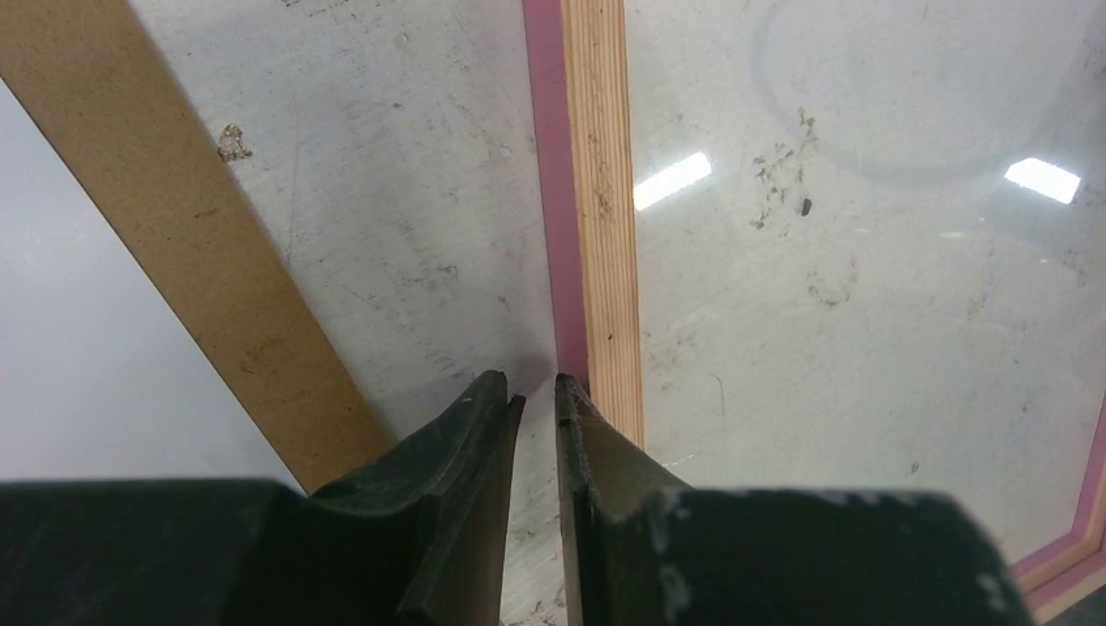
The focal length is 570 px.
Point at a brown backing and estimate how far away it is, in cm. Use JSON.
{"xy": [90, 81], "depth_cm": 10.3}
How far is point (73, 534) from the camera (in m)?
0.032
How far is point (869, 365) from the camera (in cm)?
21.6
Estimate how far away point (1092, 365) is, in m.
0.287
